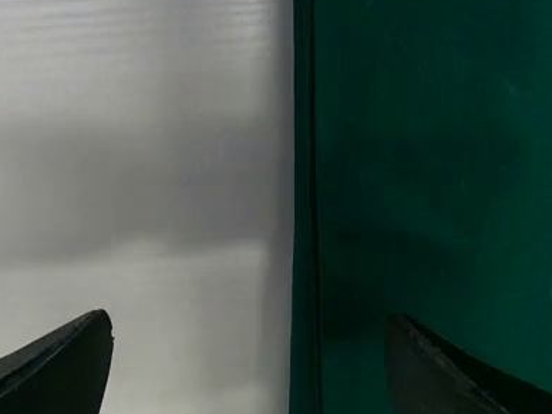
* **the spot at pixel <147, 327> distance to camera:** 7.7in.
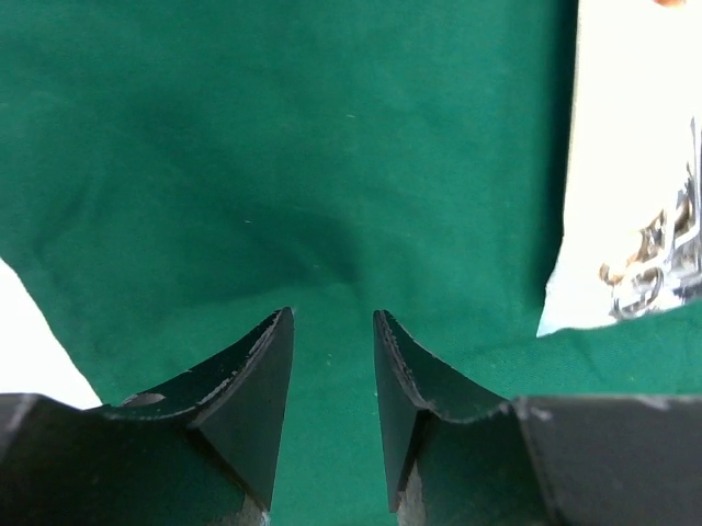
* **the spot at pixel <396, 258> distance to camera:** 6.8in.
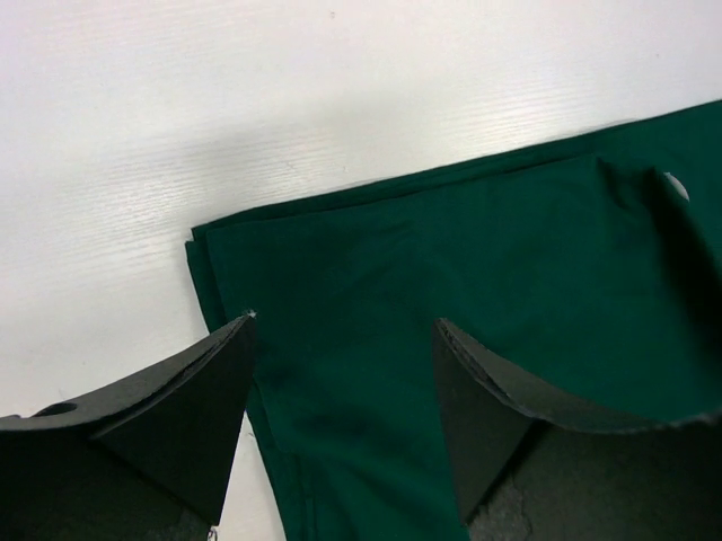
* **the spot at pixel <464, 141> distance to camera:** 12.0in.
